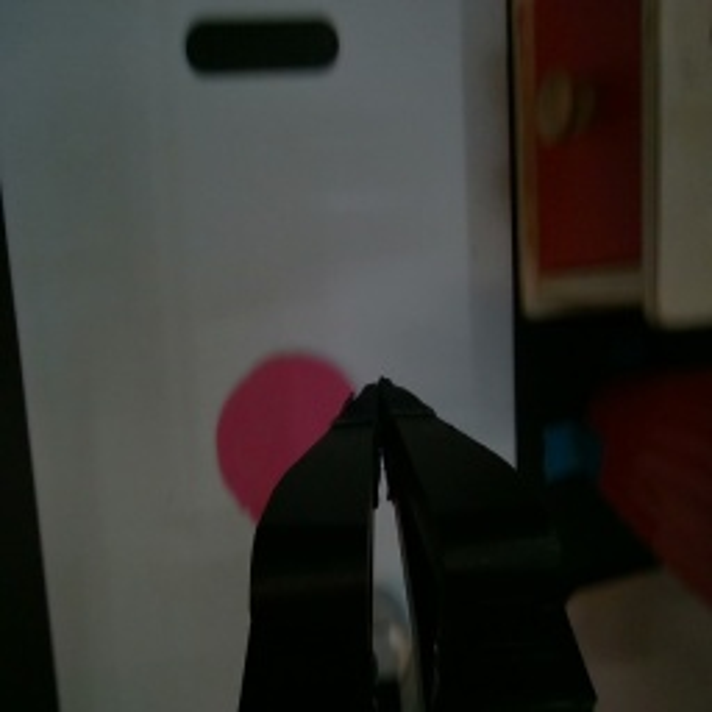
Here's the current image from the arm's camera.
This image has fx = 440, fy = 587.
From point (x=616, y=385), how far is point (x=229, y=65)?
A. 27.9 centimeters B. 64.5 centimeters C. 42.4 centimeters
A
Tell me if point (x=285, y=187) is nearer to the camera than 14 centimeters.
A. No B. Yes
A
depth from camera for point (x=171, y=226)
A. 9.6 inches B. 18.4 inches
A
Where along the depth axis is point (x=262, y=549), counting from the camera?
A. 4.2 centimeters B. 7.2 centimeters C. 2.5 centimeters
B
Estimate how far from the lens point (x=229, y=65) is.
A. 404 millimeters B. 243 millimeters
B
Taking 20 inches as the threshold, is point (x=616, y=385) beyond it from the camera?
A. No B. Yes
A
